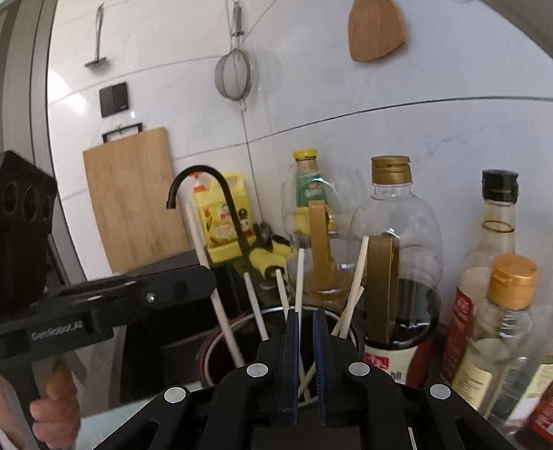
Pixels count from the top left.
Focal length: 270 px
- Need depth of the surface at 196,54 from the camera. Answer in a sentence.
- By my estimate, the surface at 196,54 is 66.0 centimetres from the camera.
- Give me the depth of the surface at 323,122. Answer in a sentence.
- Measured from the camera, the surface at 323,122 is 40.9 centimetres away.
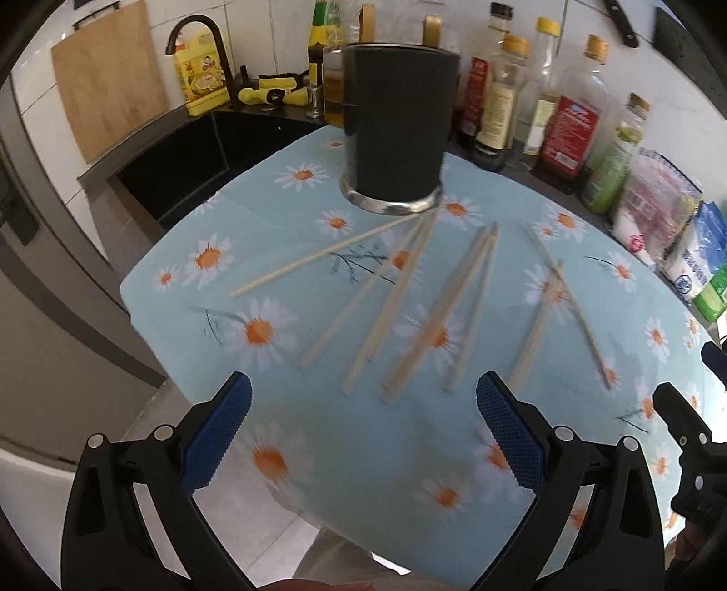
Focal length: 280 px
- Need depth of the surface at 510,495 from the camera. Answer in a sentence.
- By my estimate, the surface at 510,495 is 13.4 centimetres from the camera.
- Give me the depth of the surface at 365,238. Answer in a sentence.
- Measured from the camera, the surface at 365,238 is 25.6 centimetres away.
